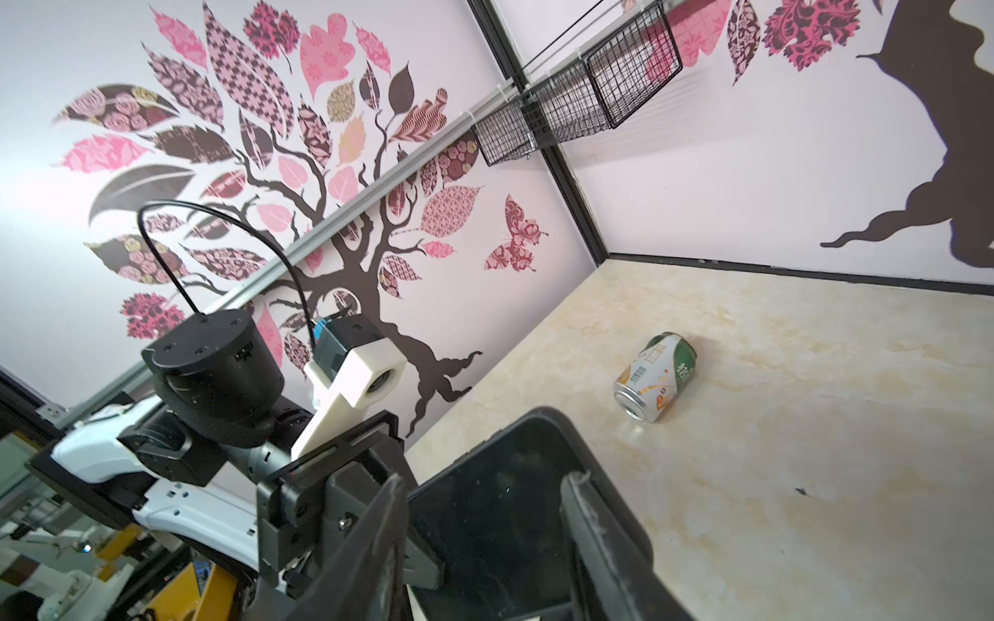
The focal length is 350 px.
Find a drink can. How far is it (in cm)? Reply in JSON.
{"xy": [657, 373], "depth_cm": 45.9}
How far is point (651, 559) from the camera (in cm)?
12.4
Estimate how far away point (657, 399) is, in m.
0.450
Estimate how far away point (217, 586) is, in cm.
64.3
